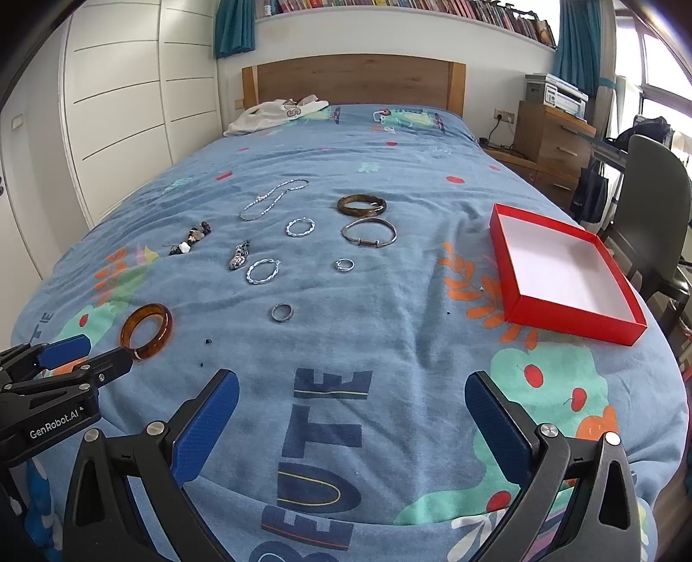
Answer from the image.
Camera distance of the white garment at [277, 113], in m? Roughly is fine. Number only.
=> 1.21
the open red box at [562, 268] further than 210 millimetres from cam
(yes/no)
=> yes
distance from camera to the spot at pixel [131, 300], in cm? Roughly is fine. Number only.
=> 26
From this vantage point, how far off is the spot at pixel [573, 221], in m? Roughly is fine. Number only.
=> 0.44
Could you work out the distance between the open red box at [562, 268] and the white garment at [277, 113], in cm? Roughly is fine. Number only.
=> 153
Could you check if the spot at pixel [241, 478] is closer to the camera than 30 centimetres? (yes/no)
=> yes
